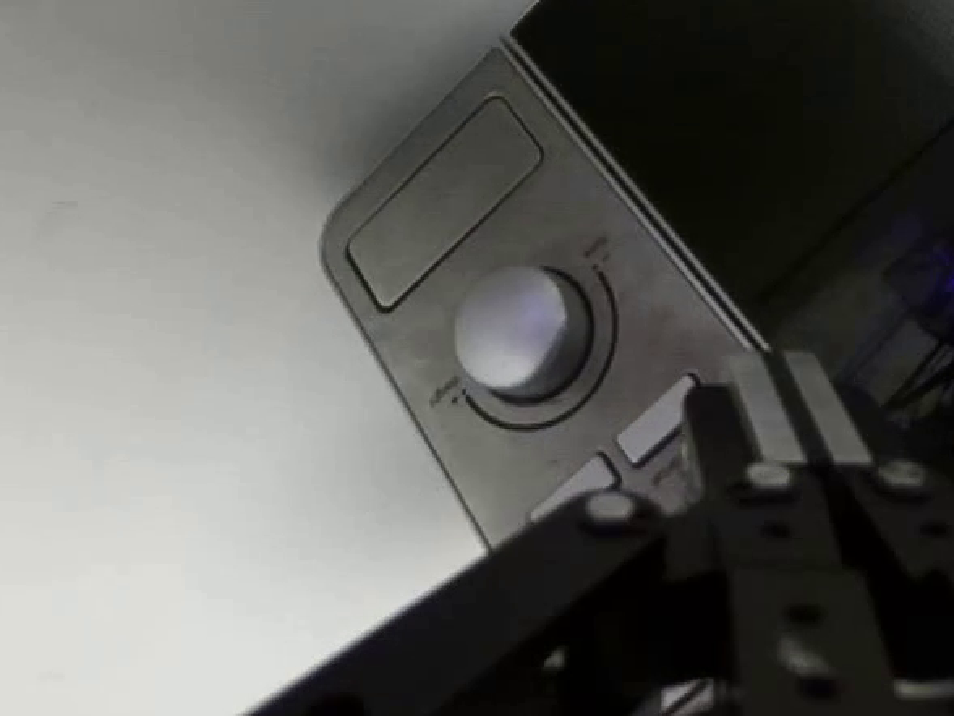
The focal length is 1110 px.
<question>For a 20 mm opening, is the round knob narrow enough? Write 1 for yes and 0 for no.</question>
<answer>0</answer>
